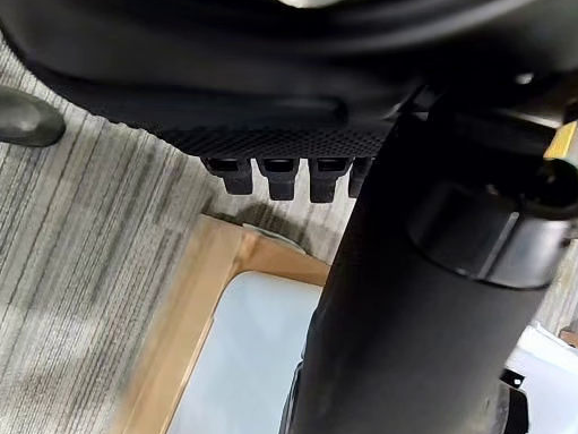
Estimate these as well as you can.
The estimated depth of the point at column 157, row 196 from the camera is fifty-two centimetres.
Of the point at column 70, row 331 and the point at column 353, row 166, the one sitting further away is the point at column 70, row 331.
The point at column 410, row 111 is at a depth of six centimetres.
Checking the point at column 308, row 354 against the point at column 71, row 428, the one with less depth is the point at column 308, row 354.
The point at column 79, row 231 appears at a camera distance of forty-nine centimetres.
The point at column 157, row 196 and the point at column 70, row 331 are twenty-two centimetres apart.
